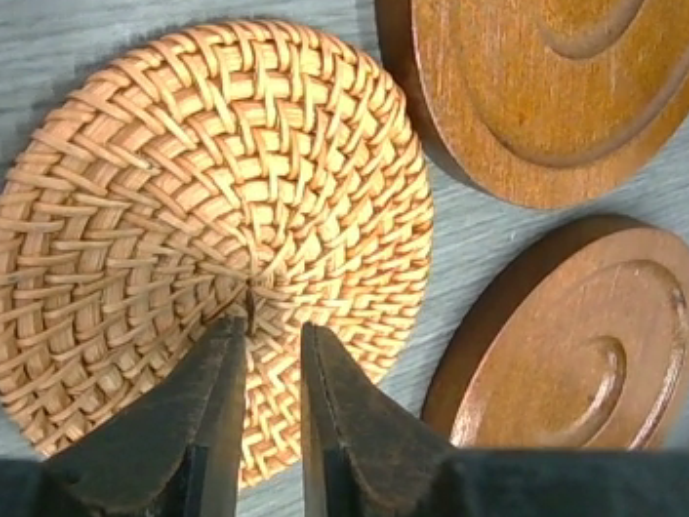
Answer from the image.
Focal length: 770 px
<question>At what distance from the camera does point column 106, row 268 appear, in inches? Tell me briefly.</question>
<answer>Point column 106, row 268 is at a depth of 5.2 in.</answer>
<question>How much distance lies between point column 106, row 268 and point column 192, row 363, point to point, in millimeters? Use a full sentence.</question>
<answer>The vector from point column 106, row 268 to point column 192, row 363 has a length of 29 mm.</answer>
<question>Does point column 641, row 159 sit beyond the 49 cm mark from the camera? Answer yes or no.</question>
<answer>No</answer>
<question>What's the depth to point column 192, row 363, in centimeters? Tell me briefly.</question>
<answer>Point column 192, row 363 is at a depth of 11.4 cm.</answer>
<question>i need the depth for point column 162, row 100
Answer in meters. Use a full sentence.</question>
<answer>The distance from the camera to point column 162, row 100 is 0.126 m.</answer>
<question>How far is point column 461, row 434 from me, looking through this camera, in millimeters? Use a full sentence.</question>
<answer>Measured from the camera, point column 461, row 434 is 201 mm away.</answer>
